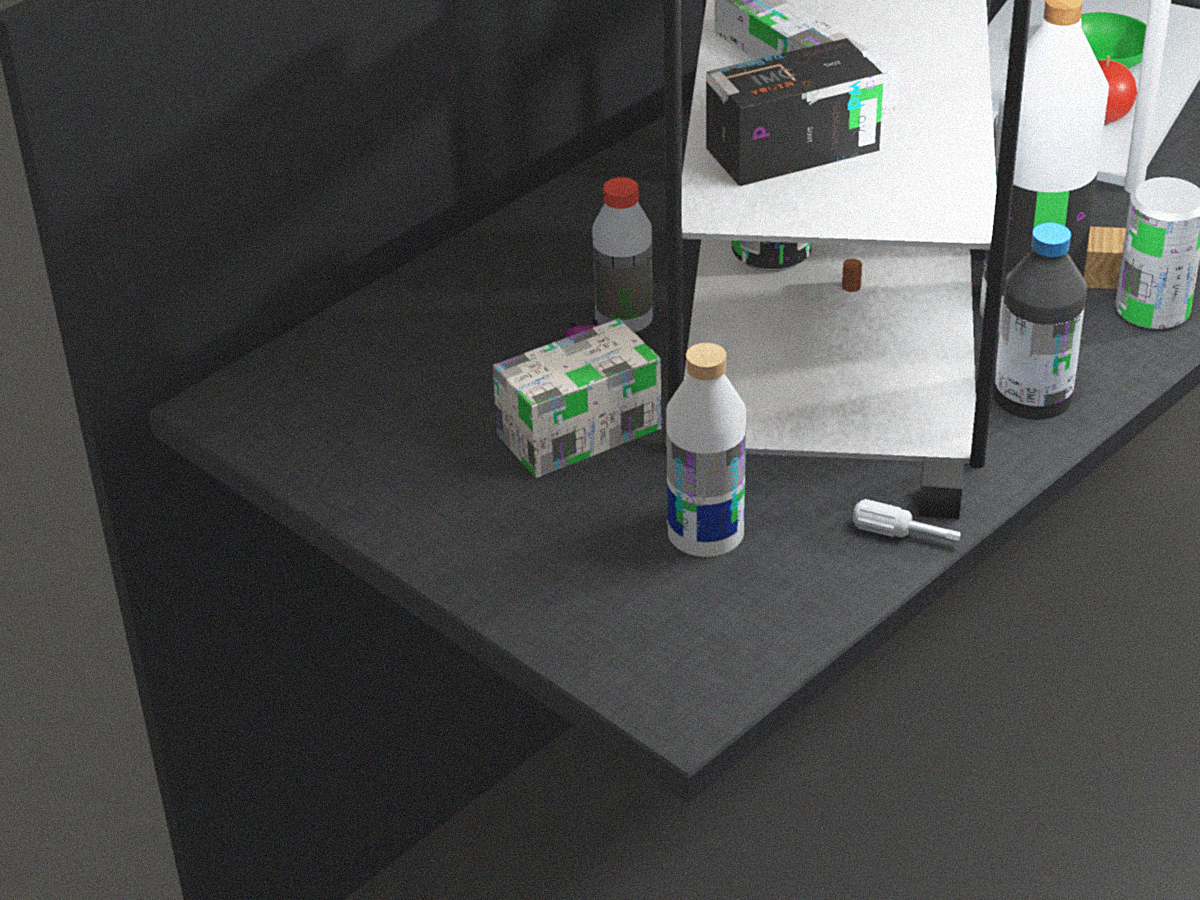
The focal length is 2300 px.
How much distance separates the camera from the screwdriver at (895, 521)? 1.8 m
Say the depth of the bottle at (1040, 329). 1.9 m
What's the z-distance of the box at (793, 111) from the camera? 1.8 m
Quick check: how far is the screwdriver at (895, 521) from the can at (1160, 254)? 0.4 m
